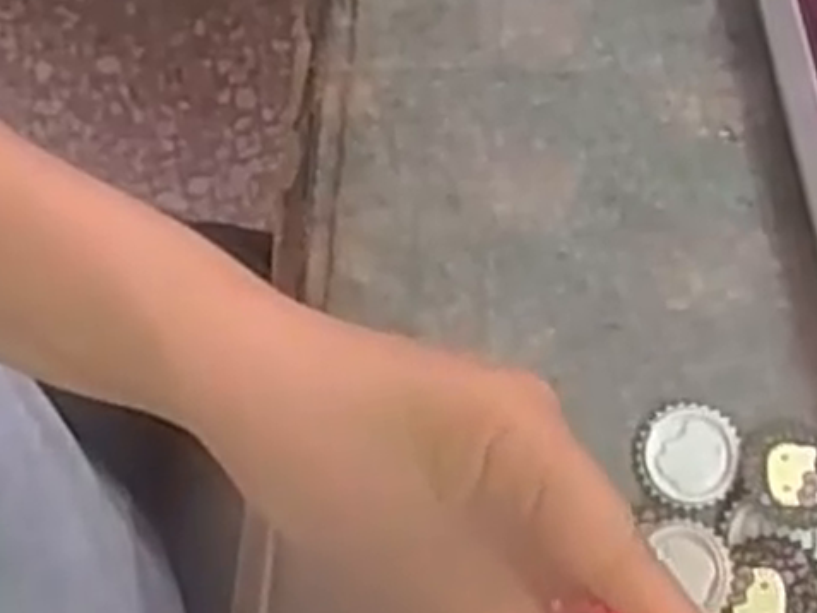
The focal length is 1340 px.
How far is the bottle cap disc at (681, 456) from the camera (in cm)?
36.5
